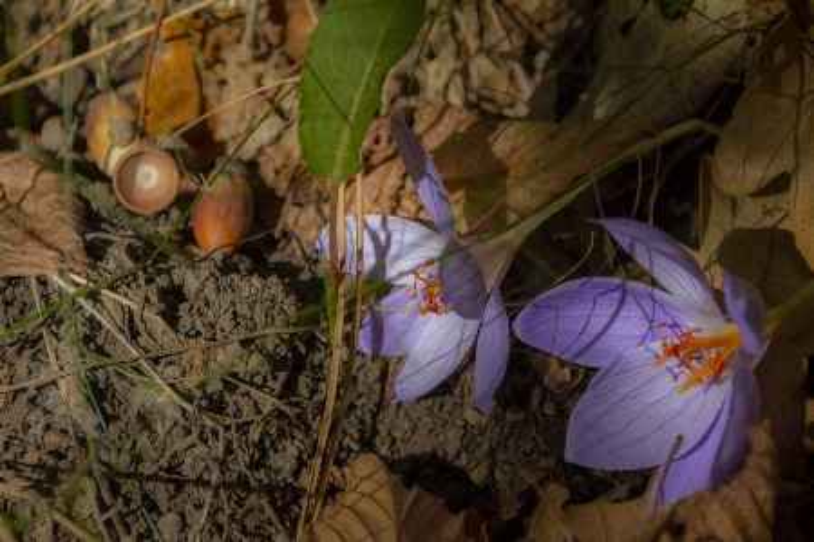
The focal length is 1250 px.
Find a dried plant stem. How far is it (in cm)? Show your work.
Location: (337, 355)
Opposite edges: (301, 535), (344, 188)
Size in the image = √((344 - 301)² + (535 - 188)²) = 350 px
Actual size ≈ 6.9 cm
Distance = focal length × actual size / size in the image = 1250 × 6.9 / 350 = 24.6 cm
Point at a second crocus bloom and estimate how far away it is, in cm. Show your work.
Location: (433, 288)
Opposite edges: (393, 118), (483, 411)
Size in the image = √((483 - 393)² + (411 - 118)²) = 307 px
Actual size ≈ 6.0 cm
Distance = focal length × actual size / size in the image = 1250 × 6.0 / 307 = 24.4 cm
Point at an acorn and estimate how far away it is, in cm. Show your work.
Location: (225, 212)
Opposite edges: (207, 253), (241, 165)
Size in the image = √((241 - 207)² + (253 - 165)²) = 94 px
Actual size ≈ 2.0 cm
Distance = focal length × actual size / size in the image = 1250 × 2.0 / 94 = 26.6 cm
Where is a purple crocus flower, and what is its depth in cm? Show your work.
Location: (655, 364)
Opposite edges: (597, 223), (713, 490)
Size in the image = √((713 - 597)² + (490 - 223)²) = 291 px
Actual size ≈ 5.4 cm
Distance = focal length × actual size / size in the image = 1250 × 5.4 / 291 = 23.2 cm
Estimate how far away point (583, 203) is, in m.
0.271
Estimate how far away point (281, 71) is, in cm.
27.9
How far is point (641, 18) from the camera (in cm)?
27.1
